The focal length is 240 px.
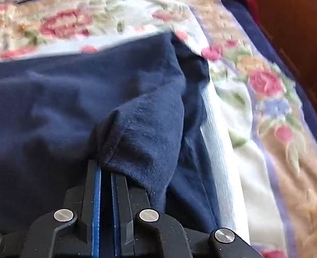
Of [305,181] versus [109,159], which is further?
[305,181]

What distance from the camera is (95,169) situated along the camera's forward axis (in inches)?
4.07

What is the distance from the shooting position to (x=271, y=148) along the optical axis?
18.90 inches

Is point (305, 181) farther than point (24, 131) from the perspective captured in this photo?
Yes

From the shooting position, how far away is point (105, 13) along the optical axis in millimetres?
918

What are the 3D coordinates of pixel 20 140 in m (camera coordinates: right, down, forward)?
(-0.094, 0.010, 0.150)

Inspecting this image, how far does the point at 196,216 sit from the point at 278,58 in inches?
28.93

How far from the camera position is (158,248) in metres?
0.07

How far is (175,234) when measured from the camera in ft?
0.23

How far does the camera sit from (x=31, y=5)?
106.0 cm

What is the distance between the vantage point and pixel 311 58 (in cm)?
105.5

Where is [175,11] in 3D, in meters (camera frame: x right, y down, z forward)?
(0.085, -0.466, 0.903)

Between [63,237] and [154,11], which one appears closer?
[63,237]

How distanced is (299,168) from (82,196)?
47.9 centimetres

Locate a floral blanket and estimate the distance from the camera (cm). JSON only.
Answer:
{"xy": [256, 114], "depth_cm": 54.6}

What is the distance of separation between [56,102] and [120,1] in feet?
3.26

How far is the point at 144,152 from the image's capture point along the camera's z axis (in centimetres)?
10.8

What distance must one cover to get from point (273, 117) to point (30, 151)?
1.755 feet
